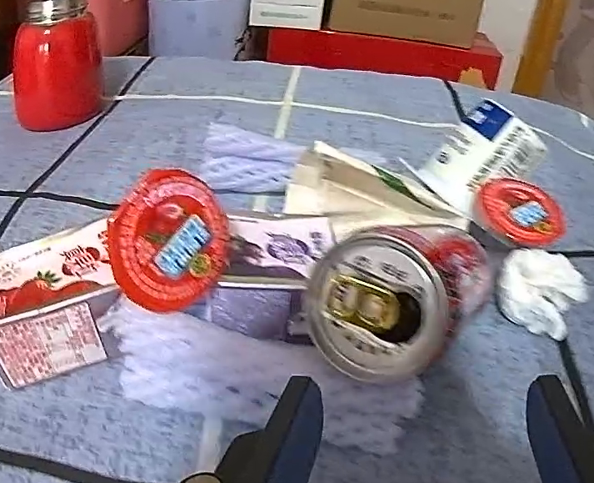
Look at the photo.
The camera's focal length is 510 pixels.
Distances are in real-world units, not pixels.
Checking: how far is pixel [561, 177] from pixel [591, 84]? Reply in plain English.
The vector from pixel [561, 177] to pixel [591, 84] has a length of 42.5 inches.

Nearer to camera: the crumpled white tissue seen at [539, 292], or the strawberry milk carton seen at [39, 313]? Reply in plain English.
From the camera's viewpoint, the closer of the crumpled white tissue seen at [539, 292] and the strawberry milk carton seen at [39, 313] is the strawberry milk carton.

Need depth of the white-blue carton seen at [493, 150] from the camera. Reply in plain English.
The distance from the camera to the white-blue carton seen at [493, 150] is 10.1 inches.

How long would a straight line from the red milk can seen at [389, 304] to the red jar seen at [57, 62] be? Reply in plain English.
The red milk can seen at [389, 304] and the red jar seen at [57, 62] are 13.4 inches apart.

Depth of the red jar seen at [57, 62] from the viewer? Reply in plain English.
The camera depth at the red jar seen at [57, 62] is 14.2 inches.

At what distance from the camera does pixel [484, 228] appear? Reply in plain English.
Measured from the camera, pixel [484, 228] is 9.5 inches away.

